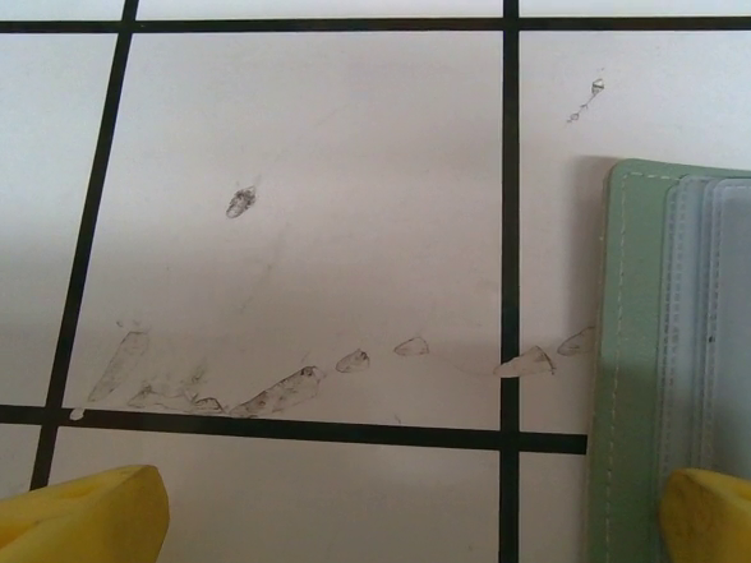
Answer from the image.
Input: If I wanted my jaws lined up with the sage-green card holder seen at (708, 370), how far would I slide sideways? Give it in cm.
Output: right: 6.1 centimeters
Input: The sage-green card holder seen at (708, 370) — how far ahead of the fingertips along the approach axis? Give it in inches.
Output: approximately 0.7 inches
